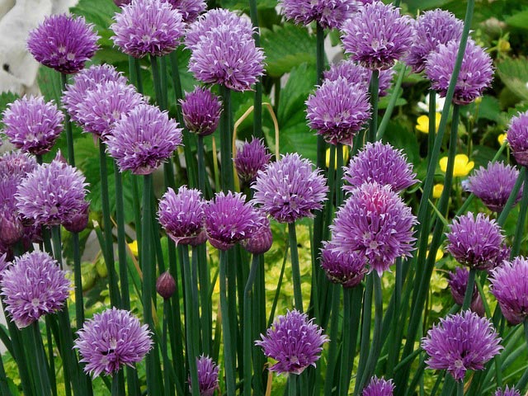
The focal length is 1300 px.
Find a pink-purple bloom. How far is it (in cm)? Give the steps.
Pixel: (461, 344)
Edge pixels: (427, 353), (497, 334)
Span in pixels = √((497 − 427)² + (353 − 334)²) = 73 px
Actual span ≈ 2.9 cm
Depth = focal length × actual span / span in pixels = 1300 × 2.9 / 73 = 51.6 cm
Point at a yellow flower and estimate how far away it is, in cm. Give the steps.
Pixel: (459, 165)
Edge pixels: (440, 163), (473, 166)
Span in pixels = √((473 − 440)² + (166 − 163)²) = 33 px
Actual span ≈ 2.4 cm
Depth = focal length × actual span / span in pixels = 1300 × 2.4 / 33 = 94.5 cm
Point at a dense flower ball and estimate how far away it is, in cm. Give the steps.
Pixel: (374, 226)
Edge pixels: (347, 199), (407, 256)
Span in pixels = √((407 − 347)² + (256 − 199)²) = 83 px
Actual span ≈ 3.1 cm
Depth = focal length × actual span / span in pixels = 1300 × 3.1 / 83 = 48.6 cm
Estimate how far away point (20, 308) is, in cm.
51.7
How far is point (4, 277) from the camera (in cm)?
52.3
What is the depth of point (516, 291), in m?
0.507
